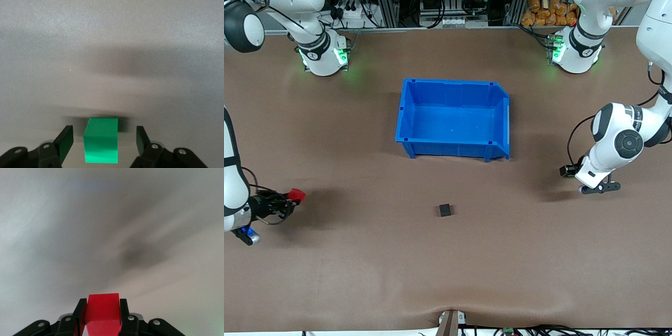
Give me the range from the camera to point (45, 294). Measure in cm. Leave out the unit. 26.9
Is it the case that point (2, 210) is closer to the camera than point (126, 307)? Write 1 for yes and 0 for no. 0
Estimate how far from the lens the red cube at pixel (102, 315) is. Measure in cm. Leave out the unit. 13.7
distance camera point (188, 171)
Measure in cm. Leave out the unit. 13.1
